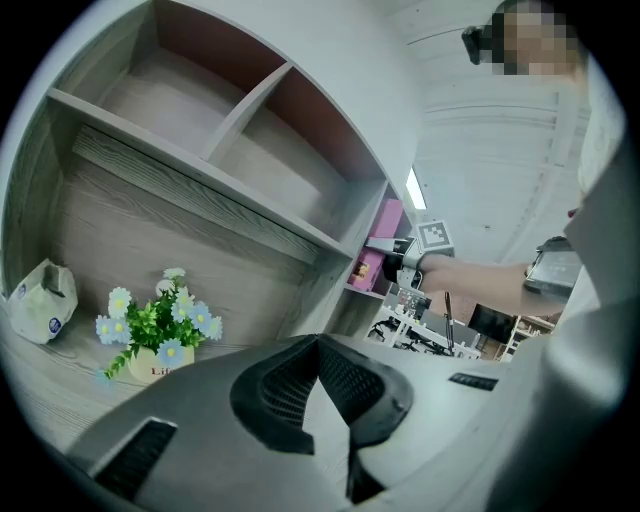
### The spot at (x=340, y=135) — depth?
A) 0.277m
B) 0.129m
C) 1.284m
D) 0.597m
A

### Guess how far the book @ (x=385, y=225) is from the lens.
A) 0.377m
B) 0.175m
C) 0.809m
D) 1.737m
A

### Pick the farther one: the spot at (x=433, y=213) or the spot at (x=200, y=217).
A) the spot at (x=433, y=213)
B) the spot at (x=200, y=217)
A

### What's the straight distance from the book @ (x=385, y=225) over to the spot at (x=200, y=217)?
A) 1.735m
B) 0.422m
C) 0.856m
D) 3.517m
B

### Which is at a greater distance from the camera, the spot at (x=407, y=327) or the spot at (x=348, y=177)?
A) the spot at (x=407, y=327)
B) the spot at (x=348, y=177)
A

### If I'm looking through this camera, how far away is the spot at (x=182, y=284)?
A) 0.109m
B) 0.339m
C) 0.232m
D) 0.159m
C

### How far off is the spot at (x=216, y=252) from whoever took this picture?
A) 0.605m
B) 0.275m
C) 1.331m
D) 0.125m
B

